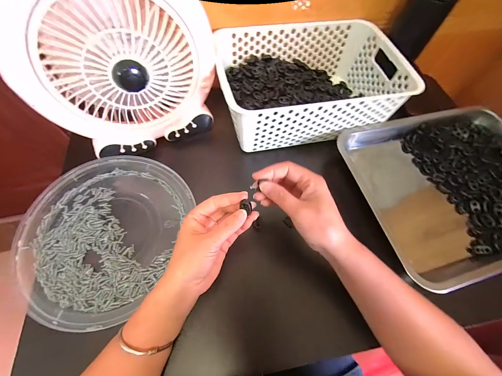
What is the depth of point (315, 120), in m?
0.36
